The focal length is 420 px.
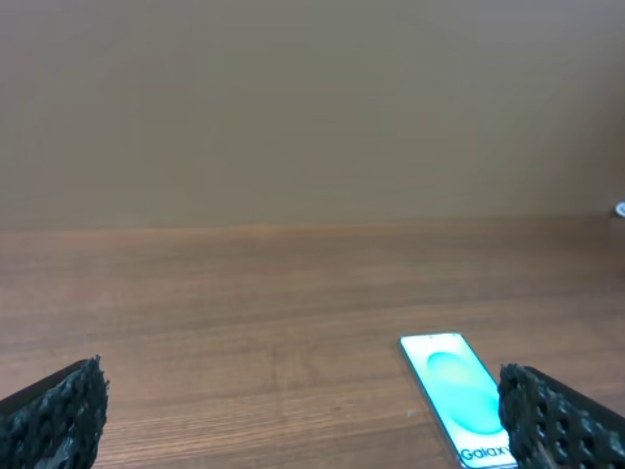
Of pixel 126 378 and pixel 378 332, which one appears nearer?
pixel 126 378

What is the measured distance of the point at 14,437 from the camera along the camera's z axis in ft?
0.220

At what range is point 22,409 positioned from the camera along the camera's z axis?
69 millimetres

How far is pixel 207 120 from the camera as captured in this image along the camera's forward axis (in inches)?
22.63

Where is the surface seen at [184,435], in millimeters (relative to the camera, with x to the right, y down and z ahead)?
(-97, 152, 317)

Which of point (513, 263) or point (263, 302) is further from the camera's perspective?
point (513, 263)

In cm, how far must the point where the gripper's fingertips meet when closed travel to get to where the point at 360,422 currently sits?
27.5

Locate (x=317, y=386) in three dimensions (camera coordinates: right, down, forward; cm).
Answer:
(0.4, 13.4, 37.3)

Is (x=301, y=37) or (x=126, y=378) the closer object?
(x=126, y=378)

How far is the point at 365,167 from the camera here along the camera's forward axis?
0.662 meters

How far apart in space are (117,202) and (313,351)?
0.369 m

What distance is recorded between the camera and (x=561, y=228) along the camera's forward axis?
2.424ft

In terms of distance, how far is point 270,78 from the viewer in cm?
56.9

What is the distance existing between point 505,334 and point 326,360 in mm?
207

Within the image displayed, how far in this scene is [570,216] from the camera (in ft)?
2.607

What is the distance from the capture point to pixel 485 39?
2.006 ft

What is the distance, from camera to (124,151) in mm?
568

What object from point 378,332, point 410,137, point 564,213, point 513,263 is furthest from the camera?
point 564,213

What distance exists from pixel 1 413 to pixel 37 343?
396 millimetres

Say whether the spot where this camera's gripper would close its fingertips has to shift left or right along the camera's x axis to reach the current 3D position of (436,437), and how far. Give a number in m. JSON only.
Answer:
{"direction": "right", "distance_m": 0.100}

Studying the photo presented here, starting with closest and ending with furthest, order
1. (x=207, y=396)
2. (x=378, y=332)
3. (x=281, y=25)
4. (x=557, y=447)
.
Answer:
(x=557, y=447) < (x=207, y=396) < (x=378, y=332) < (x=281, y=25)

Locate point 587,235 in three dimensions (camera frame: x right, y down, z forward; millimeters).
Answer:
(476, 1, 724)

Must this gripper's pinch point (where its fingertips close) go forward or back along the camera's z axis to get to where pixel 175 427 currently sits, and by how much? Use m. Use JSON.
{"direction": "forward", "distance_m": 0.228}

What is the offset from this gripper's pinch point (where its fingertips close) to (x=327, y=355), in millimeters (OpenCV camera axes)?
(15, 83, 313)

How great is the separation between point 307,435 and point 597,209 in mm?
775

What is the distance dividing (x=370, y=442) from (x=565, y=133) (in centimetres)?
64.8

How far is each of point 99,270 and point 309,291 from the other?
25.6 cm
